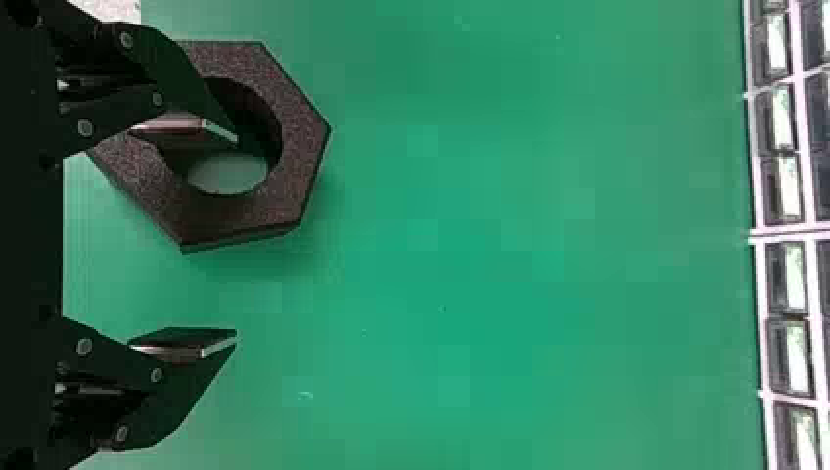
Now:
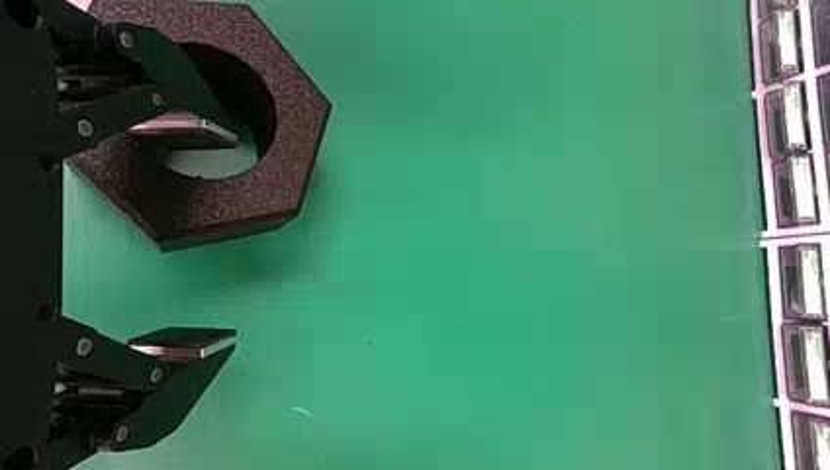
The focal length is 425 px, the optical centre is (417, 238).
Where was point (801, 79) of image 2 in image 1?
[790, 81]
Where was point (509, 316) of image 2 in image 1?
[497, 311]
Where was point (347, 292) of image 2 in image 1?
[346, 290]
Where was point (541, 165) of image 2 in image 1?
[529, 170]
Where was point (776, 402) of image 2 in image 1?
[760, 393]
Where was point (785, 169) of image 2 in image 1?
[773, 168]
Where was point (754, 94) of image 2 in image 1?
[745, 95]
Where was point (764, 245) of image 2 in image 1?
[752, 243]
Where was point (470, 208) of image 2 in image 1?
[461, 212]
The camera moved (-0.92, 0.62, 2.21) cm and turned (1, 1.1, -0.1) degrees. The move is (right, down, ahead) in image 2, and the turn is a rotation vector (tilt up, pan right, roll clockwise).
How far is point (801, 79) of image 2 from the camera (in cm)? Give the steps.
Same point in image 1: (790, 81)
Lens distortion: small
With the camera's turn undone = (790, 81) rotated by (-1, -1.1, 0.1) degrees = (774, 92)
Shift in x = 774 - 801 = -27 px
Pixels from centre = 774 - 417 = 357 px
Depth = (focal length × move right - pixels from centre × move ahead) / shift = (425 × (-0.92) - 357 × 2.21) / (-27) = (-391 - 788.97) / (-27) = -1179.97 / (-27) = 43.7 cm
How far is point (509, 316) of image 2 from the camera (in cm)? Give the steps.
Same point in image 1: (497, 311)
Lens distortion: small
With the camera's turn undone = (497, 311) rotated by (-1, -1.1, 0.1) degrees = (489, 319)
Shift in x = 489 - 509 = -20 px
Pixels from centre = 489 - 417 = 72 px
Depth = (focal length × move right - pixels from centre × move ahead) / shift = (425 × (-0.92) - 72 × 2.21) / (-20) = (-391 - 159.12) / (-20) = -550.12 / (-20) = 27.5 cm
